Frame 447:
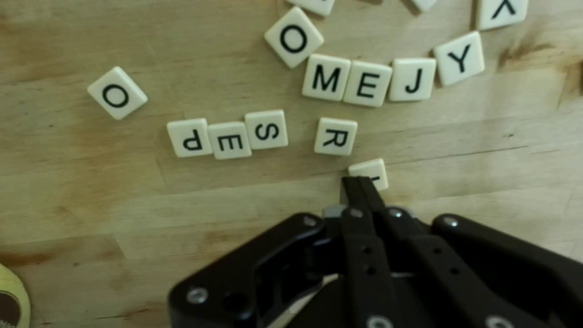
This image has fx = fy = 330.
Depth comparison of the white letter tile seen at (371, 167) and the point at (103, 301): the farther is the point at (103, 301).
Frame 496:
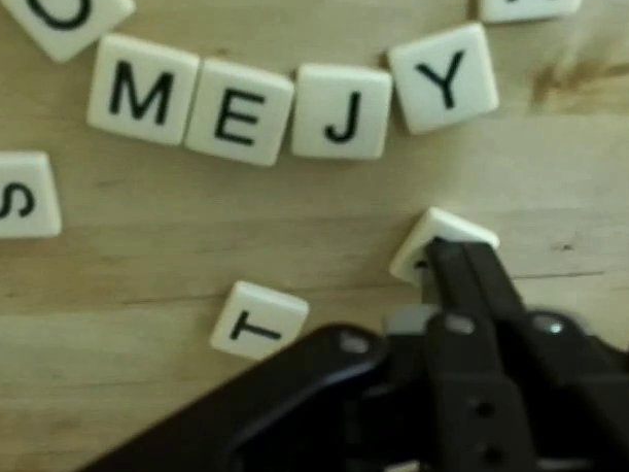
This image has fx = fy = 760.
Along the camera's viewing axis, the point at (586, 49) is 0.150 m out.
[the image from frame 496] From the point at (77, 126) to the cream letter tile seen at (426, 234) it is 0.078 m.
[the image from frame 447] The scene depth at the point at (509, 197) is 0.193 m.
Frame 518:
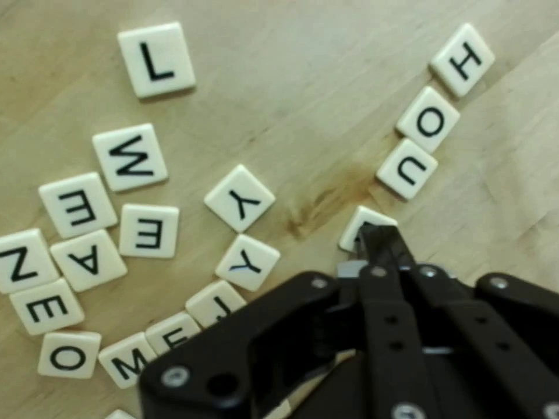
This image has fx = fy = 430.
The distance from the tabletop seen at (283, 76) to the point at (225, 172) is 0.039 m.
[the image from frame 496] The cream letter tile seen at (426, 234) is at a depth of 0.170 m.
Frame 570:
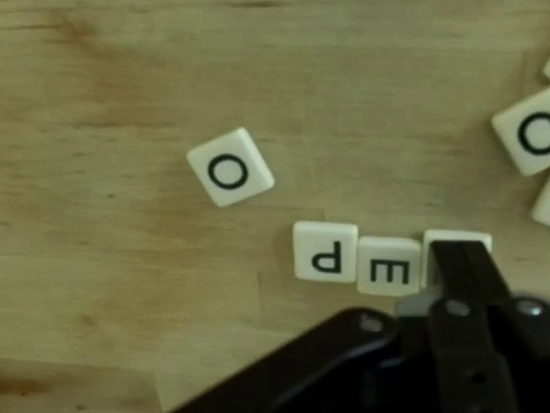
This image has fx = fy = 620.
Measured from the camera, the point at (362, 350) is 0.110 m away.
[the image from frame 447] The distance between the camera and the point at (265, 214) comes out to 0.194 m.
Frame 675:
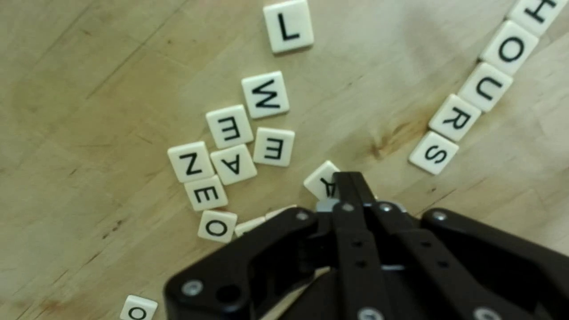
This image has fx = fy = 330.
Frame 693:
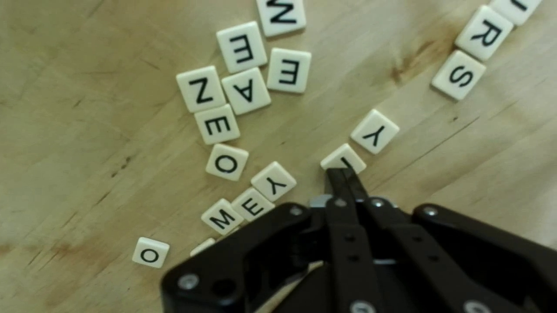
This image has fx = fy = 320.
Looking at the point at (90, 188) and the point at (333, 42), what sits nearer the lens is the point at (333, 42).
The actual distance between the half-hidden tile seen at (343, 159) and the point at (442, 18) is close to 0.080 m.
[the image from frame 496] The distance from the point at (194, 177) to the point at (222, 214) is 0.011 m.
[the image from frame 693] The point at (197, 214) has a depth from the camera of 0.190 m.
